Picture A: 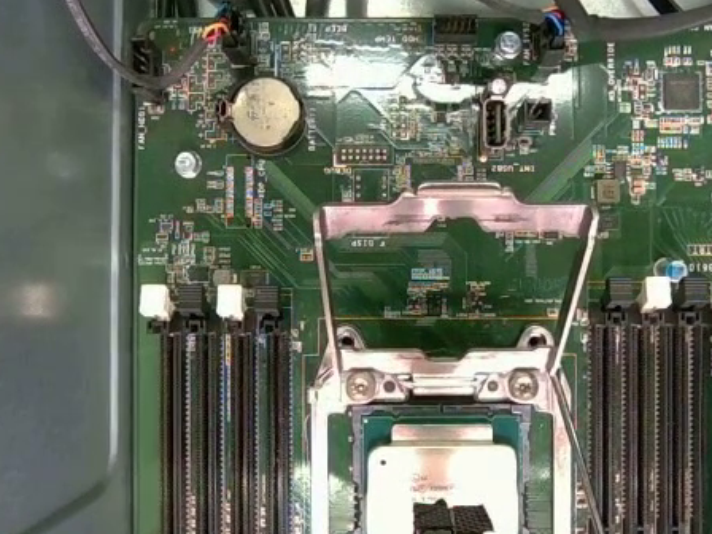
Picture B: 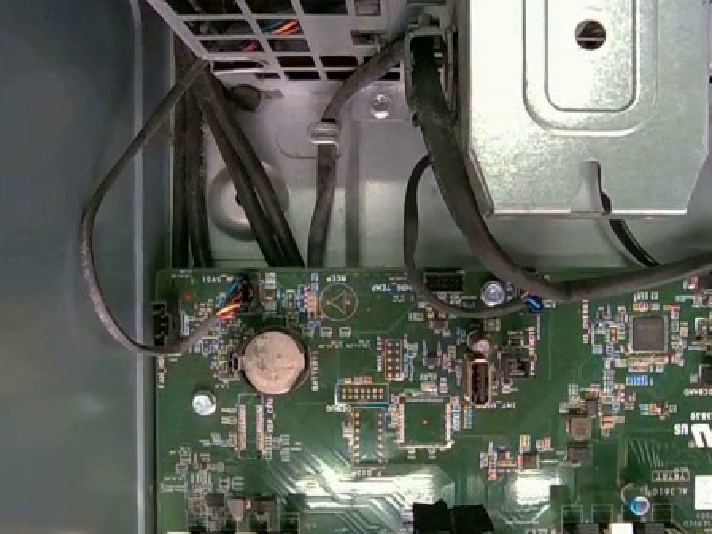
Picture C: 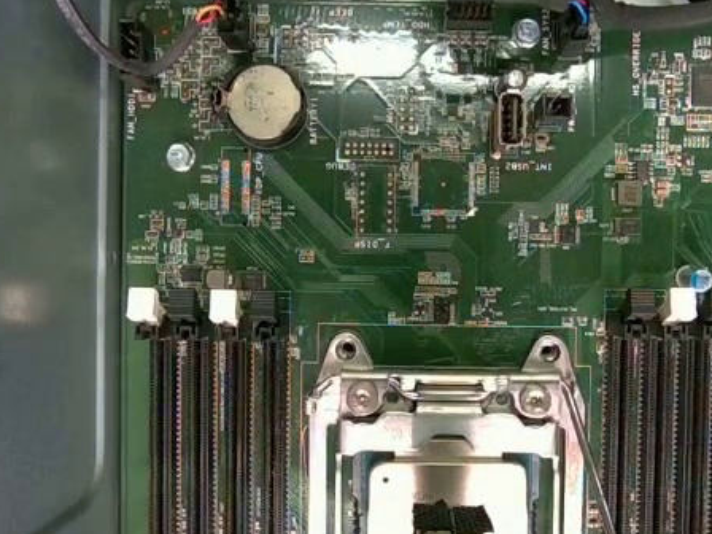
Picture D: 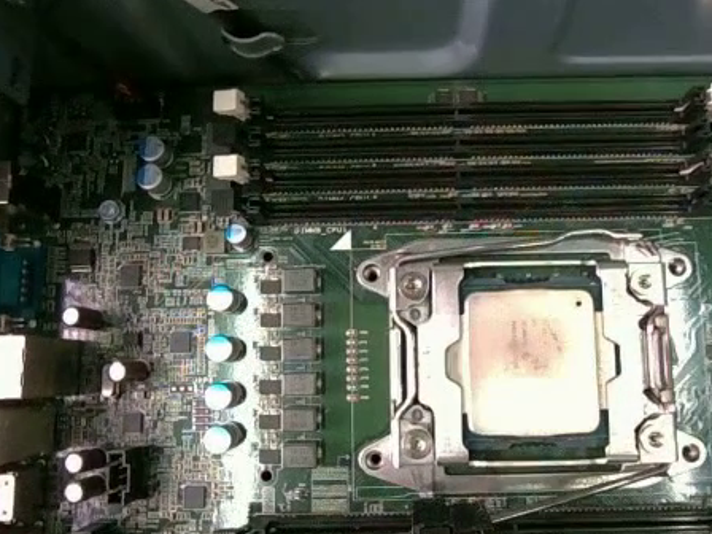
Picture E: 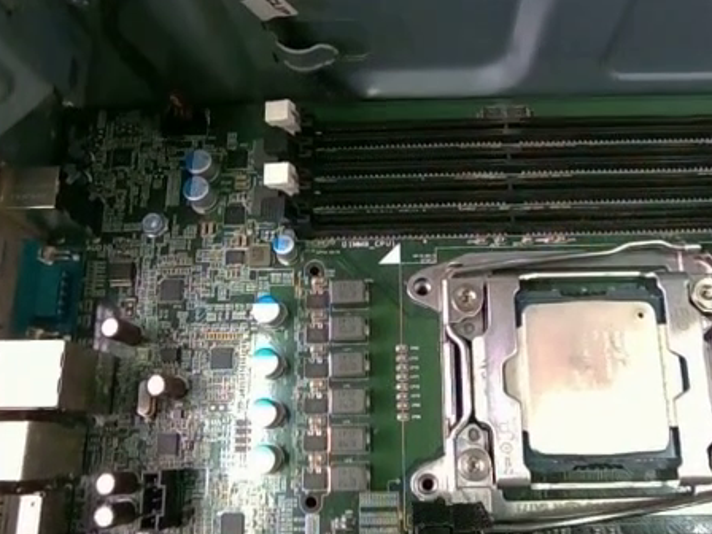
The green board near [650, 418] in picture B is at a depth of 19.8cm.
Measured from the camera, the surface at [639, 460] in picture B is 19.8cm away.
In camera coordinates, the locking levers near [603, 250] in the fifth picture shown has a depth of 18.0cm.
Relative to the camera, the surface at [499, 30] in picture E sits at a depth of 17.8cm.
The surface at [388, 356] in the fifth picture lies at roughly 18.2cm from the camera.
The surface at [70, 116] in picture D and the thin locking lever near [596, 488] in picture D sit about 20.1cm from each other.
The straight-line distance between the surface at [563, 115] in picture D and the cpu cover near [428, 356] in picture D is 8.6cm.
